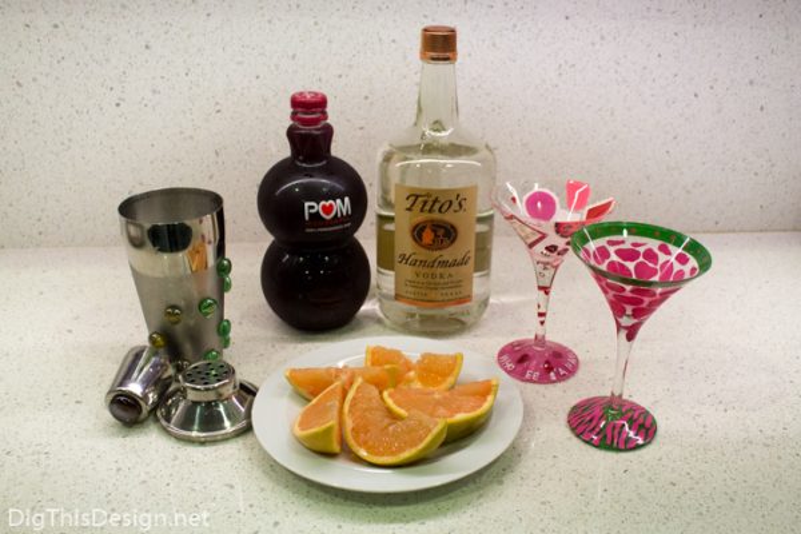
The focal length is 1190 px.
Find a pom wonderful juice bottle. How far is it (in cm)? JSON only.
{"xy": [314, 227], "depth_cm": 116.5}
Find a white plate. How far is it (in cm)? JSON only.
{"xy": [383, 478], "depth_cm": 97.0}
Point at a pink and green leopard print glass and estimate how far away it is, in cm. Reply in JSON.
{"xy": [632, 302], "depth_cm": 100.0}
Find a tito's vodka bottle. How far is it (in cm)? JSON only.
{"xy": [435, 206], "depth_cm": 117.0}
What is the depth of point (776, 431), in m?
1.060
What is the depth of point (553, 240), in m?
1.110
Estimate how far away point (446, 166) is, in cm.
121.7
